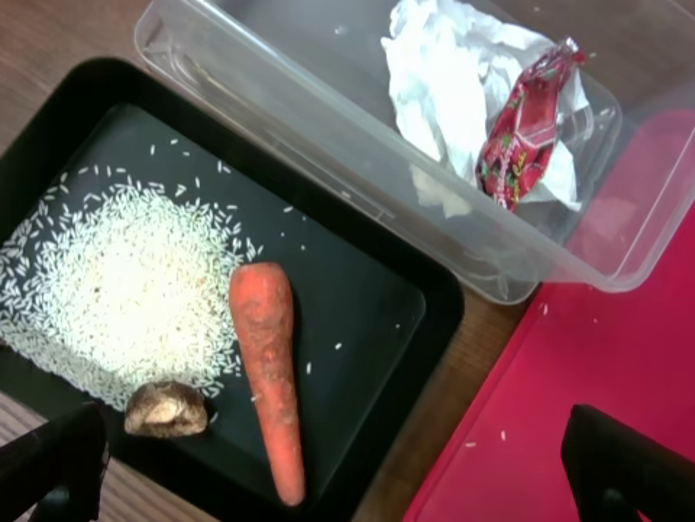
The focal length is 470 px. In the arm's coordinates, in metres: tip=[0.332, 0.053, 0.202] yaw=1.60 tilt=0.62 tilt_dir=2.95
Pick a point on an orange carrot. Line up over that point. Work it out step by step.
Orange carrot: pixel (270, 369)
Going straight down, the gripper lands at: (288, 365)
Offset right in the image ≈ -0.011 m
Offset up in the image ≈ -0.002 m
Image right, in the arm's axes = (cos(yaw), sin(yaw)) = (cos(1.60), sin(1.60)) = (-0.029, 1.000)
Image up, in the arm's axes = (-sin(yaw), cos(yaw)) = (-1.000, -0.029)
Move = offset right * image right + offset up * image up = -0.011 * (-0.029, 1.000) + (-0.002) * (-1.000, -0.029) = (0.002, -0.011) m
Goal = tip + move = (0.332, 0.053) + (0.002, -0.011) = (0.334, 0.042) m
Length of the move = sqrt(0.002^2 + (-0.011)^2) = 0.011 m
Lined up already (within 0.02 m)? 0.011 < 0.02, so yes
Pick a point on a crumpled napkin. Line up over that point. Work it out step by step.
Crumpled napkin: pixel (456, 80)
Going straight down, the gripper lands at: (288, 365)
Offset right in the image ≈ 0.098 m
Offset up in the image ≈ 0.176 m
Image right, in the arm's axes = (cos(yaw), sin(yaw)) = (cos(1.60), sin(1.60)) = (-0.029, 1.000)
Image up, in the arm's axes = (-sin(yaw), cos(yaw)) = (-1.000, -0.029)
Move = offset right * image right + offset up * image up = 0.098 * (-0.029, 1.000) + 0.176 * (-1.000, -0.029) = (-0.179, 0.093) m
Goal = tip + move = (0.332, 0.053) + (-0.179, 0.093) = (0.153, 0.146) m
Length of the move = sqrt((-0.179)^2 + 0.093^2) = 0.202 m
Lined up already (within 0.02 m)? 0.202 >= 0.02, so no
